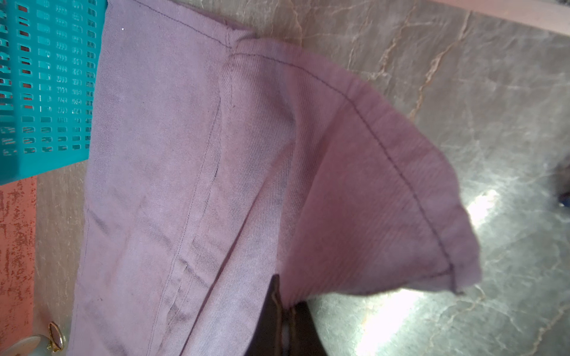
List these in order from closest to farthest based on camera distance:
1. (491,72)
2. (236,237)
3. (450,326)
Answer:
(491,72)
(450,326)
(236,237)

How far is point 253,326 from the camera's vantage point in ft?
0.615

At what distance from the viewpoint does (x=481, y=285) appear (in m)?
0.118

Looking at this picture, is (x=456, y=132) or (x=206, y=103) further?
(x=206, y=103)

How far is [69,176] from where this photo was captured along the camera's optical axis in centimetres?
34.8

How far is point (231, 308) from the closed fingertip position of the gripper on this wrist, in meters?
0.130

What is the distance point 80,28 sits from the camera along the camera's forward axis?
0.732 feet

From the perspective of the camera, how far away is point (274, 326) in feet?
0.213

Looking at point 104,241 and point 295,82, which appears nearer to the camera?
point 295,82

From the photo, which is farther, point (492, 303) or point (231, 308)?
point (231, 308)

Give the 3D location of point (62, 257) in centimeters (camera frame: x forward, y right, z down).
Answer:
(40.8, -44.7, 16.2)

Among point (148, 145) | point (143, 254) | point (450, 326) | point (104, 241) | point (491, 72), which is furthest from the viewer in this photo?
point (104, 241)

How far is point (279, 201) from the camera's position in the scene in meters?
0.160

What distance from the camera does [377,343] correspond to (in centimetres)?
14.9

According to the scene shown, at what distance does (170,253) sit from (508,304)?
28.6 centimetres

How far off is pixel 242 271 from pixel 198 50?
195 mm

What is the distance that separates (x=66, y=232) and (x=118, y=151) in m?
0.262

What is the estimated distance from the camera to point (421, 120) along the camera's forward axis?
0.122m

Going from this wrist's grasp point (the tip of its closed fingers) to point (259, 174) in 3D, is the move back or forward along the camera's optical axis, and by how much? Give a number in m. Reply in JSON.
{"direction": "forward", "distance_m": 0.072}

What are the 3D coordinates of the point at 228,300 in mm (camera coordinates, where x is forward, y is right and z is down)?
(190, -51, 113)

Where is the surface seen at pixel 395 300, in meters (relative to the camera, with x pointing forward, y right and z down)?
(0.140, 0.080, 0.083)

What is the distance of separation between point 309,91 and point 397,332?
17.2 centimetres

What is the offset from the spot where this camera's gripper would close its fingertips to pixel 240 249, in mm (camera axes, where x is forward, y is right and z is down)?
(83, -35, 13)

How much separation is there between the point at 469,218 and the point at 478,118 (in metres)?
0.053

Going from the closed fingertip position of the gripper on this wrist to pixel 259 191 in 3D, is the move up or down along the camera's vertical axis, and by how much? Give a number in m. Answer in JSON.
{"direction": "up", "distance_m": 0.036}

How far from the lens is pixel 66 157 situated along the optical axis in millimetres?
246

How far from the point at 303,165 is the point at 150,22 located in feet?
0.739
